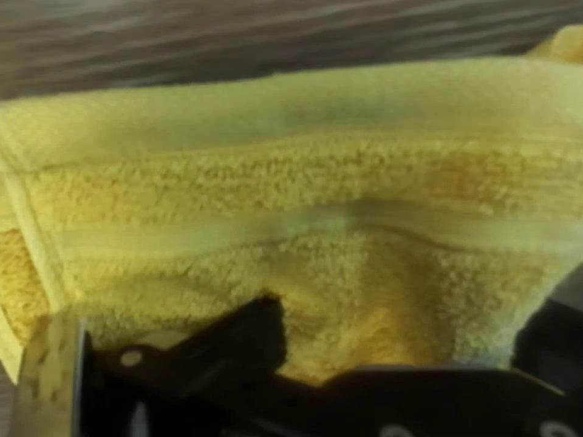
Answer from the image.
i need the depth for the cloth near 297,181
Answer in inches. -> 4.6 in.
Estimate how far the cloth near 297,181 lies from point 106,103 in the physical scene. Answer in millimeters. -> It comes to 49 mm.
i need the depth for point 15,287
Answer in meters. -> Its depth is about 0.118 m.
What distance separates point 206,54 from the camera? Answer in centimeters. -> 11.0 cm.
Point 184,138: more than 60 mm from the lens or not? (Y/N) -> Y
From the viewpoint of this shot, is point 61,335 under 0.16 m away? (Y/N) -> Y
